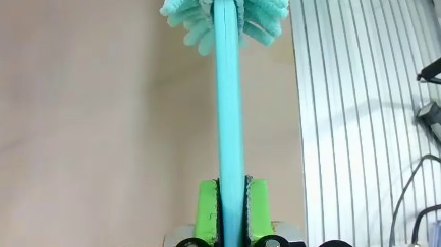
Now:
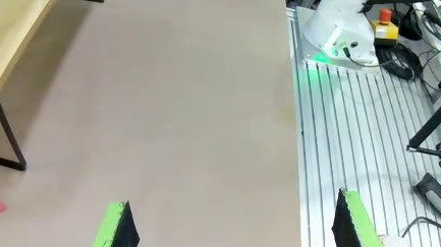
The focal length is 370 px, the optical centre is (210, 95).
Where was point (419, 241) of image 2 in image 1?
[422, 183]
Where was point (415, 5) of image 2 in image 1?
out of view
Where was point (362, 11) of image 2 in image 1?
out of view
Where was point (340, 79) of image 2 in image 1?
out of view
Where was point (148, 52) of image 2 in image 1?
out of view
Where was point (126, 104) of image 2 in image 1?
[68, 56]
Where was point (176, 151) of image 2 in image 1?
[141, 121]
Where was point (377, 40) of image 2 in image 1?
out of view
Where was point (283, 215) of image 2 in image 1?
[283, 195]
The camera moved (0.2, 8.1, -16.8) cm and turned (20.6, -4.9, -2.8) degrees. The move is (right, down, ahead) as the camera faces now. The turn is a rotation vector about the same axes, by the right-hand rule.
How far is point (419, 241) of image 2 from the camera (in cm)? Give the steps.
In image 1: (422, 183)
Lens distortion: too large to triangulate
Depth: about 65.0 cm
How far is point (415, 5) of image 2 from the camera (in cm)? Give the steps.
In image 1: out of view, so can't triangulate
Depth: about 110.6 cm
